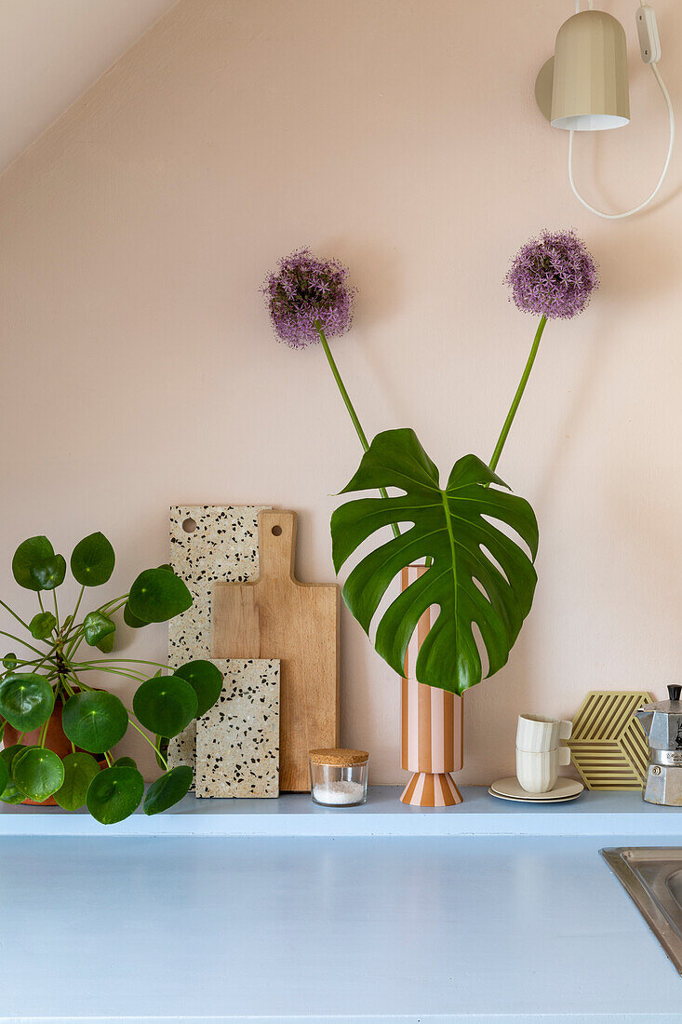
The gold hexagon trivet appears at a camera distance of 1.97 metres.
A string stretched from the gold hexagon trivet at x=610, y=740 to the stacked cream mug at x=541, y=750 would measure 0.15 metres.
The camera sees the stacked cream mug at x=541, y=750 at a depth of 1.87 metres.
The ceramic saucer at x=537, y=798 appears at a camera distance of 1.87 metres.
